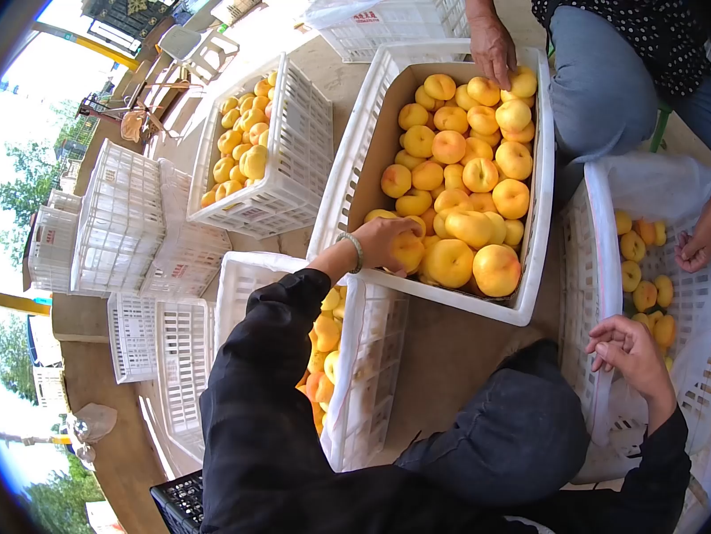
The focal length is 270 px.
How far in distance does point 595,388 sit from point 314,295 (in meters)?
0.391

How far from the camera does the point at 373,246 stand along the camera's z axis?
374mm

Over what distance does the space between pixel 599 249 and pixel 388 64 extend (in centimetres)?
53.8

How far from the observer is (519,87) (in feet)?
1.166

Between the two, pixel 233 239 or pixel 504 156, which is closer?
pixel 504 156

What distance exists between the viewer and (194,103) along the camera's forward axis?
1512 mm

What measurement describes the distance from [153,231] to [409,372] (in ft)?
2.921

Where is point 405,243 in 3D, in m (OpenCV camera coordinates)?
(0.081, -0.038, 0.434)

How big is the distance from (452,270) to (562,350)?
36.2 centimetres

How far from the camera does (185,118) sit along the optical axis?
58.93 inches

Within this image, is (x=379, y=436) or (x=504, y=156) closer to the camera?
(x=504, y=156)

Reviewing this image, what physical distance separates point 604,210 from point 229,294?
2.362 ft

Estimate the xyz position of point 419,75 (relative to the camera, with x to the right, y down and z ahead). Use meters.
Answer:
(0.140, -0.442, 0.503)

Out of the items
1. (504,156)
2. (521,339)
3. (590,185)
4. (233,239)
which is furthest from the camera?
(233,239)

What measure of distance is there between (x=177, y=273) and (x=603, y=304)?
118.9 centimetres

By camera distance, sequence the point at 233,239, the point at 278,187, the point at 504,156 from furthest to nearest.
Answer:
the point at 233,239 → the point at 278,187 → the point at 504,156

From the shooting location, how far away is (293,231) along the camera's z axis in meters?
0.890

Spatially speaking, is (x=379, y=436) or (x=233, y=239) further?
(x=233, y=239)

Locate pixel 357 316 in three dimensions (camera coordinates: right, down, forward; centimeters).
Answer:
(0.3, 7.5, 40.9)

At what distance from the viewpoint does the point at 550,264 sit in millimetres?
500

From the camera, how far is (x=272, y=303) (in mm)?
299

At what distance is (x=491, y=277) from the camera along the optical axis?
1.136 ft

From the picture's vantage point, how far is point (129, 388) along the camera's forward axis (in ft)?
4.946
